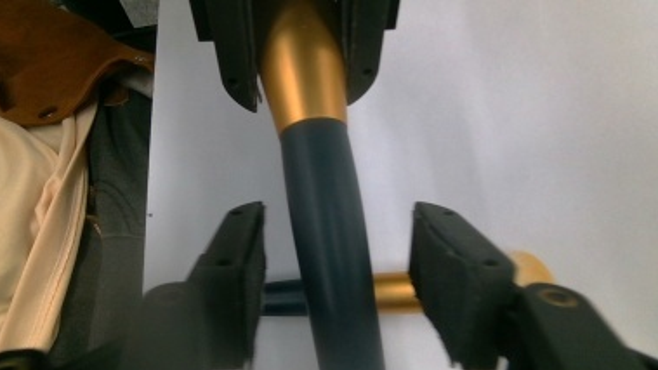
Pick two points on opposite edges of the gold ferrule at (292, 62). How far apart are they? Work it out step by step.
True size ~ 2.2 cm
Opposite edges: (259, 69), (341, 54)
Size in the image = sqrt((341 - 259)**2 + (69 - 54)**2) = 83 px
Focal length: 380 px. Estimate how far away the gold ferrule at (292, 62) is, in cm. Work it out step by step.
Depth = focal length * true size / size in the image = 380 * 2.2 / 83 = 10.1 cm
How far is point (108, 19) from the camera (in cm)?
41.7
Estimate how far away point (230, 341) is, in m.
0.075
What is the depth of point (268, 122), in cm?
19.5
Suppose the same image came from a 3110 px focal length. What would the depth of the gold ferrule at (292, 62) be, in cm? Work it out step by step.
Depth = focal length * true size / size in the image = 3110 * 2.2 / 83 = 82.4 cm
